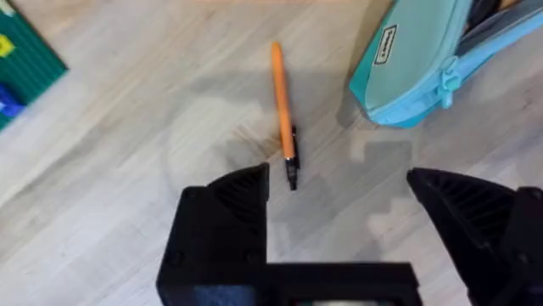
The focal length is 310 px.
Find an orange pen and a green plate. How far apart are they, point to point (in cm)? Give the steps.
Orange pen: at (282, 101), depth ~ 31.3 cm
Green plate: at (25, 59), depth ~ 32.4 cm
Offset across the image ~ 27.2 cm
Depth offset = 32.4 - 31.3 = 1.1 cm
Straight-line distance = sqrt(offset across the image**2 + depth offset**2) = sqrt(27.2**2 + 1.1**2) = 27.2 cm
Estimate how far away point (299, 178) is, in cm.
32.6
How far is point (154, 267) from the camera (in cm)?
33.3
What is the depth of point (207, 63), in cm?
32.3
